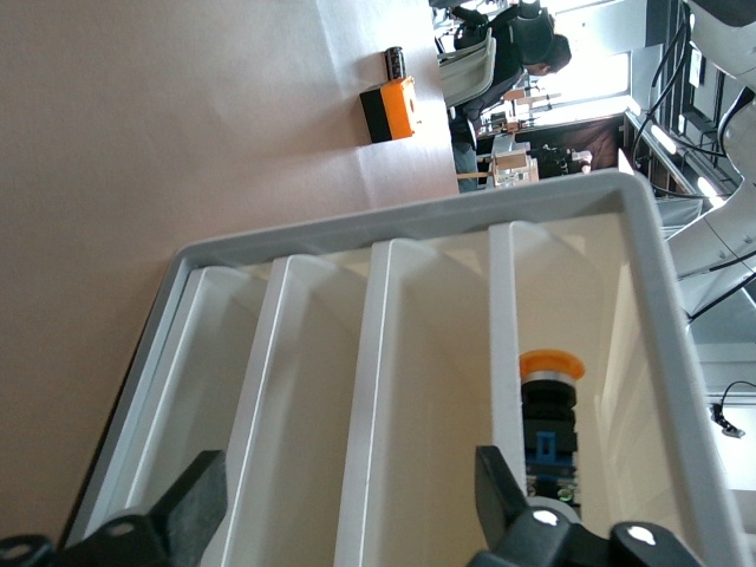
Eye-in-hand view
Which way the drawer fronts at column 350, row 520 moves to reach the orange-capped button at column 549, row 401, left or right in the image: right.
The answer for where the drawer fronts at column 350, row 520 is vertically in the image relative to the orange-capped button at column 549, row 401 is down.
